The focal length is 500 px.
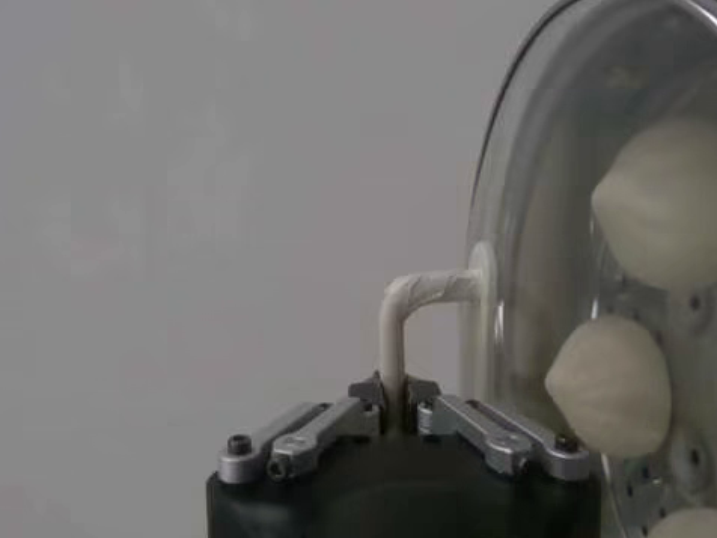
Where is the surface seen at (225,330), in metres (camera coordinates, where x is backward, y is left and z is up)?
(-0.482, 0.129, -0.060)

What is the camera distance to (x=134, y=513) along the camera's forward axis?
1.525ft

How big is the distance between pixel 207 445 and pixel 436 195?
12.99 inches

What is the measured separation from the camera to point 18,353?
1.568ft

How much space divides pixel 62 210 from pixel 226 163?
16.8cm

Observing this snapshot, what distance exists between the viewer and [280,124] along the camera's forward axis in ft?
1.626

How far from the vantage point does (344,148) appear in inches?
19.53

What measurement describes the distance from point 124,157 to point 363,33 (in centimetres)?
27.0

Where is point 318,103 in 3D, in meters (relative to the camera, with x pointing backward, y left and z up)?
(-0.498, 0.040, 0.166)

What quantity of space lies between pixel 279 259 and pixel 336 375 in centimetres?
12.6

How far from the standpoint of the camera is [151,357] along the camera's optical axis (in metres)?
0.477

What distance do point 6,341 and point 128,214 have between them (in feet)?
0.555

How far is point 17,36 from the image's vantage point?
0.495m

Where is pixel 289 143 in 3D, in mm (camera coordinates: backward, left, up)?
(-495, 68, 124)

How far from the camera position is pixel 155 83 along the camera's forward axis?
0.494m

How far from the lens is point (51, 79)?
0.493m

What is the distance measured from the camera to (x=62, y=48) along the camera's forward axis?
0.495 meters

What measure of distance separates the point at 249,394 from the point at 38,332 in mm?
214
